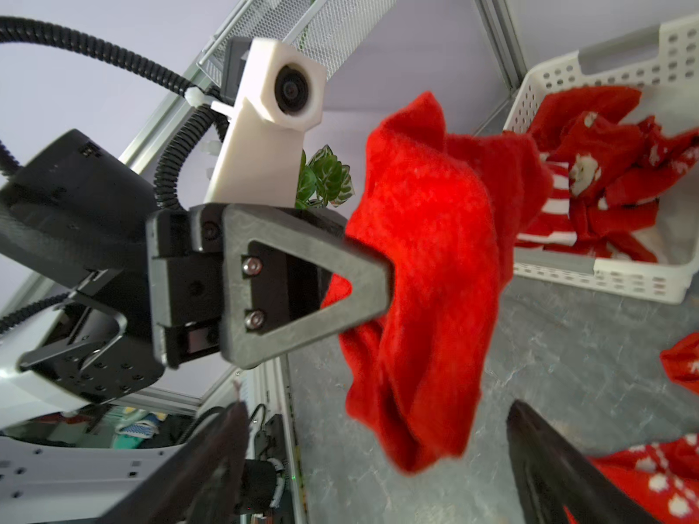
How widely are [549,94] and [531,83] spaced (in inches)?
1.96

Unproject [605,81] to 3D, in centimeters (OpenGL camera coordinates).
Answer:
(32.3, 21.2, -33.8)

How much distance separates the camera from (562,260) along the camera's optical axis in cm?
26.6

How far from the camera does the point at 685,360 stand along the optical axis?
229 mm

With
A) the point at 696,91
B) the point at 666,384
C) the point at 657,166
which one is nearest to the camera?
the point at 666,384

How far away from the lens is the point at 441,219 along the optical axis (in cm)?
7.1

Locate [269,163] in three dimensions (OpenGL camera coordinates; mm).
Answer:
(-35, 42, -136)

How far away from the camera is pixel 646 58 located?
31.2 cm

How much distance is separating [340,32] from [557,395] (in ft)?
1.45

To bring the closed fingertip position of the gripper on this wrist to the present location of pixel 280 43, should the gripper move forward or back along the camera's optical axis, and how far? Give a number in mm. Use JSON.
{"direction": "forward", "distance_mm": 18}

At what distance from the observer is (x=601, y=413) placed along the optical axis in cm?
25.8

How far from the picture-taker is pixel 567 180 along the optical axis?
0.982ft

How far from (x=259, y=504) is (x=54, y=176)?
1.560 ft

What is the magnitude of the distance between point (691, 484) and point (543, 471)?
0.25 m

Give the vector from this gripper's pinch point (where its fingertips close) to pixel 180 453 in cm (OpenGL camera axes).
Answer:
(-5.0, 0.4, 1.9)

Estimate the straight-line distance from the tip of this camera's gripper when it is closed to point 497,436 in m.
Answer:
0.29

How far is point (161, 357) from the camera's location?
0.402 ft

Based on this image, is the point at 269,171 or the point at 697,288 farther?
the point at 697,288

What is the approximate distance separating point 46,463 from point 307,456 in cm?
29.7

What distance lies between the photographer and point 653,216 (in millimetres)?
263

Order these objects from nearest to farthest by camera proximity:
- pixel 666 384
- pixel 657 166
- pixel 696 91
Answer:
pixel 666 384, pixel 657 166, pixel 696 91

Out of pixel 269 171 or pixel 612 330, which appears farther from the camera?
pixel 612 330

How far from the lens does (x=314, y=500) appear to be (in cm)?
43.2

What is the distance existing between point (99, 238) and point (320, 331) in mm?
130

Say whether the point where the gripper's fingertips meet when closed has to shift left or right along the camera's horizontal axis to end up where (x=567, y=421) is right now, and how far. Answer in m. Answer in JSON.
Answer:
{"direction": "right", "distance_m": 0.204}

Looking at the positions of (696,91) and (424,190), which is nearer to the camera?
(424,190)

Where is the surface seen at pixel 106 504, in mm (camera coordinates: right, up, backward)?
(-240, -225, -321)
